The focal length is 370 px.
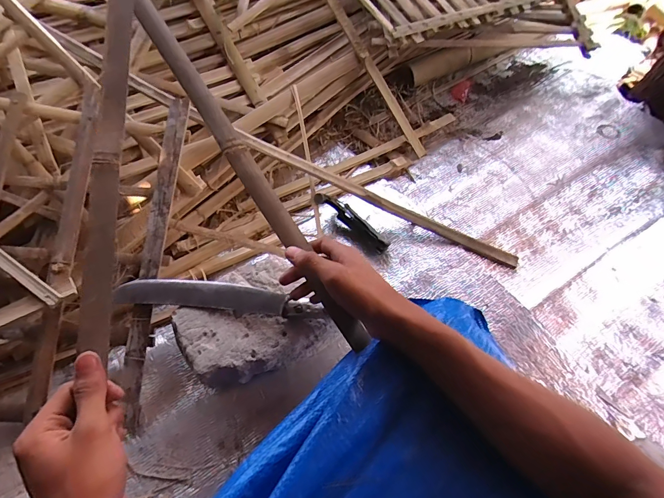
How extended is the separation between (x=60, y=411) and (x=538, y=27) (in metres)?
1.171

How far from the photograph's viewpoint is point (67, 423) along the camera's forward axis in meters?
0.294

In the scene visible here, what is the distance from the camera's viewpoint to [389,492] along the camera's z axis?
326mm

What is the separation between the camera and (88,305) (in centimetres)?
32.8

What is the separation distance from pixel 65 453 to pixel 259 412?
11.95 inches

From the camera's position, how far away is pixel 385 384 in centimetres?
36.4

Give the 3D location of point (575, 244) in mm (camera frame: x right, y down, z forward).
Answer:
(430, -8, 657)

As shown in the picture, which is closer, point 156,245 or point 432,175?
point 156,245

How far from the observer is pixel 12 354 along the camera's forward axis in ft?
1.895

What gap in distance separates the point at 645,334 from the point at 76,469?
733 mm

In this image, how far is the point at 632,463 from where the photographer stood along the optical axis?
0.990 ft

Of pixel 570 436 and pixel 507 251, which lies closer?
pixel 570 436

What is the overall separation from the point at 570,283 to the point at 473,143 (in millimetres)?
356

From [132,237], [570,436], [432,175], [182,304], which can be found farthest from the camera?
[432,175]

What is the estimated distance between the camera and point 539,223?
68.3 centimetres

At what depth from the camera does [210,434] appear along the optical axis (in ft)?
1.733

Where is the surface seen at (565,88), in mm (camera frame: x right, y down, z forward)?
(547, -377, 874)

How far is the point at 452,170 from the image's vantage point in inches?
30.05

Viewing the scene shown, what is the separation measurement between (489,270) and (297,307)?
35.3cm

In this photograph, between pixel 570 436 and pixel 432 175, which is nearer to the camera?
pixel 570 436

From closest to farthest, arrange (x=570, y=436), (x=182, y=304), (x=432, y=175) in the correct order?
(x=570, y=436) → (x=182, y=304) → (x=432, y=175)

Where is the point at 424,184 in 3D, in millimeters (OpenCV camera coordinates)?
(186, -130, 751)

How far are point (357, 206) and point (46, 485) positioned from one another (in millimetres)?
593
